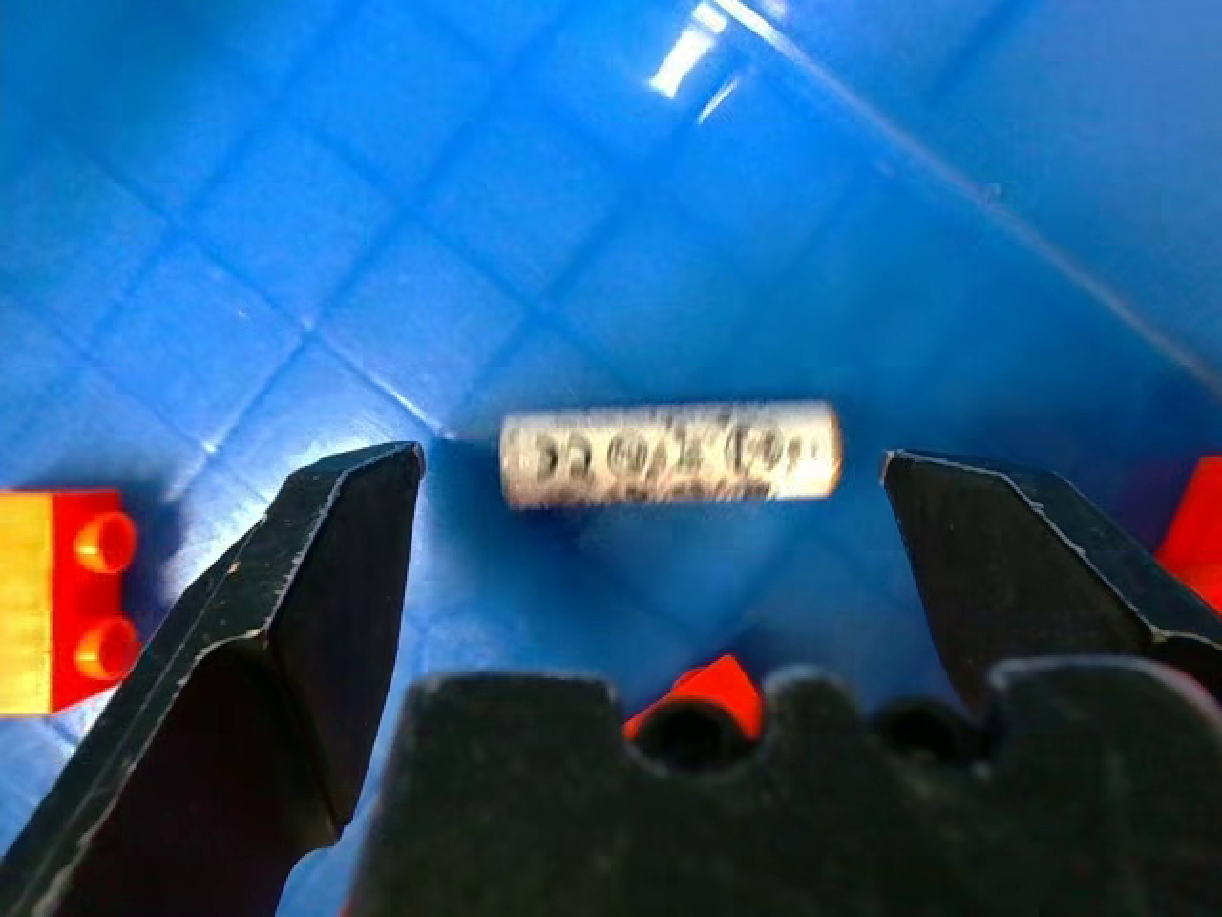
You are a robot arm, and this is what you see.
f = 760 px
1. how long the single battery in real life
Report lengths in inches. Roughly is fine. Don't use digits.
Two inches.
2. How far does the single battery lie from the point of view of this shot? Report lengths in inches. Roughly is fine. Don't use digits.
Four inches.
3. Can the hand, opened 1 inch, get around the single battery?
Yes.
